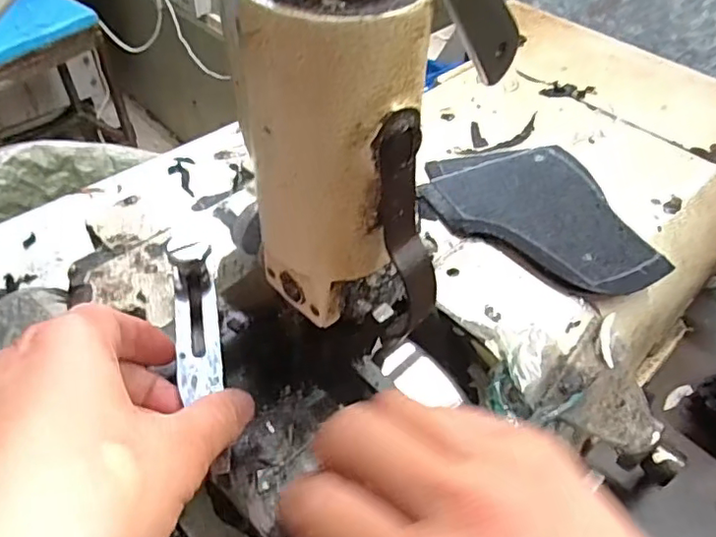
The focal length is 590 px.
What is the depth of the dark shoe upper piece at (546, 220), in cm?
32.5
